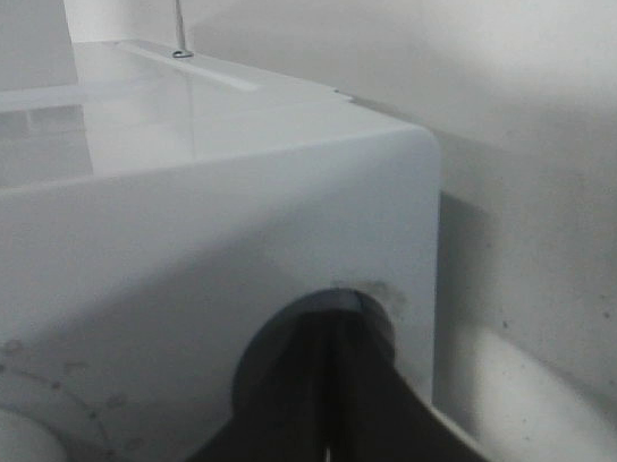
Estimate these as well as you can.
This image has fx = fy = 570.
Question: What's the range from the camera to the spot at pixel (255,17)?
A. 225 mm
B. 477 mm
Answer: A

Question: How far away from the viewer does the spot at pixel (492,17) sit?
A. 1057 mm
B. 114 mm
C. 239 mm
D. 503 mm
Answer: B

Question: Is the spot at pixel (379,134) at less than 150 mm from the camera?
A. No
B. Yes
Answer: B

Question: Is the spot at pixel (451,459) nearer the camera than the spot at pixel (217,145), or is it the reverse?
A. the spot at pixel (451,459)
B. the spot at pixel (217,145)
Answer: A

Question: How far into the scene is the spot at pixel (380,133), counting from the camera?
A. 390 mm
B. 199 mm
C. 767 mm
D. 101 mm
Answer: D

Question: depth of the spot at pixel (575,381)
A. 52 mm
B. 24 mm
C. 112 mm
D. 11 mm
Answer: C

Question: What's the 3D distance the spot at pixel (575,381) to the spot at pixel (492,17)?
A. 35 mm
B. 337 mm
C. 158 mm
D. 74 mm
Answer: D

